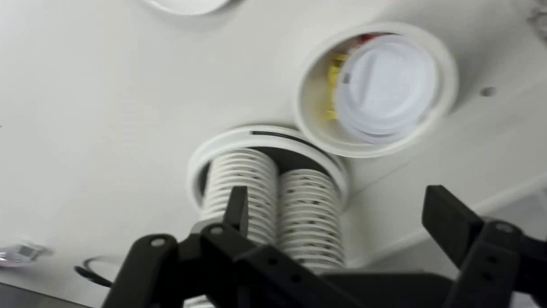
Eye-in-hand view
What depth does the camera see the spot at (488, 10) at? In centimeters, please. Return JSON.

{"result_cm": 31.3}

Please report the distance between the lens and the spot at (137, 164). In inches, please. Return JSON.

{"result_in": 19.3}

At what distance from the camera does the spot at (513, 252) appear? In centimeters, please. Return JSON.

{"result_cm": 9.5}

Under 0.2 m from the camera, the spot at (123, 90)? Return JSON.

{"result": false}

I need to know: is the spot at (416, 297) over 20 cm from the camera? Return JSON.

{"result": false}

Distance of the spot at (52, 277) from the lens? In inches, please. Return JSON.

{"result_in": 32.3}

